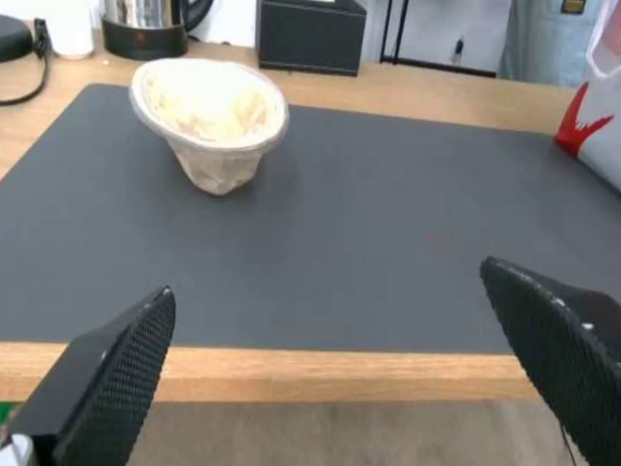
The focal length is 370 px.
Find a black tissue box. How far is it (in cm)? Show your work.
Location: (301, 34)
Endpoints: (256, 25), (363, 34)
Apparent span = sqrt((363 - 256)**2 + (34 - 25)**2) = 107 px
Actual span ~ 20.2 cm
Distance = focal length * actual span / apparent span = 370 * 20.2 / 107 = 69.9 cm
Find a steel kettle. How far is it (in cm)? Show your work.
Location: (149, 15)
Endpoints: (102, 16), (204, 16)
Apparent span = 204 - 102 = 102 px
Actual span ~ 17.5 cm
Distance = focal length * actual span / apparent span = 370 * 17.5 / 102 = 63.5 cm
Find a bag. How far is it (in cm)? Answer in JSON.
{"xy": [611, 123], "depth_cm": 50.0}
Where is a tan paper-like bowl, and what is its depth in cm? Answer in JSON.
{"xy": [218, 165], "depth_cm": 33.9}
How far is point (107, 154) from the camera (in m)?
0.41
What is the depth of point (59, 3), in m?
0.57
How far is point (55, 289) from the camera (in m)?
0.27
